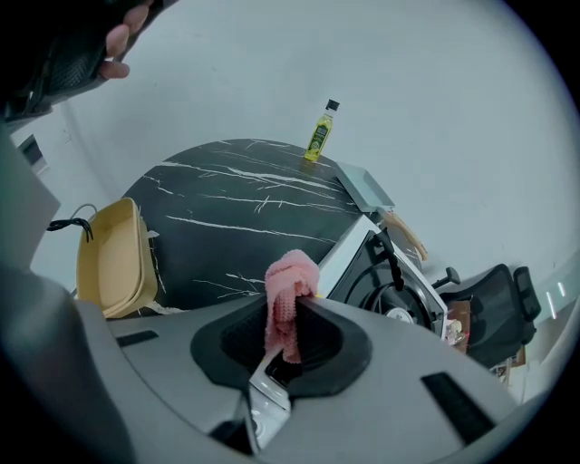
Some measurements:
depth of the stove - 14.4 centimetres
the spot at 387,177-the spot at 178,198 closer to camera - The spot at 178,198
the spot at 292,327 vs the spot at 396,225 nearer - The spot at 292,327
cloth (x, y) - 293,281
